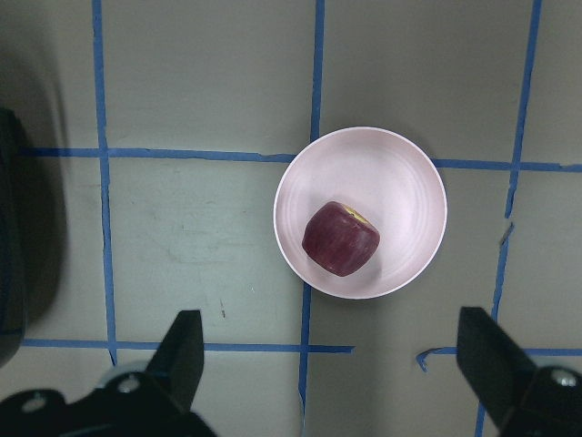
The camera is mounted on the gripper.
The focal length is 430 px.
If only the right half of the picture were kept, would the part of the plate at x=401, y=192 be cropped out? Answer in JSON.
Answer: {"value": "no"}
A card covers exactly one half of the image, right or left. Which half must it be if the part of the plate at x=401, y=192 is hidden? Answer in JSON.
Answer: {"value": "right"}
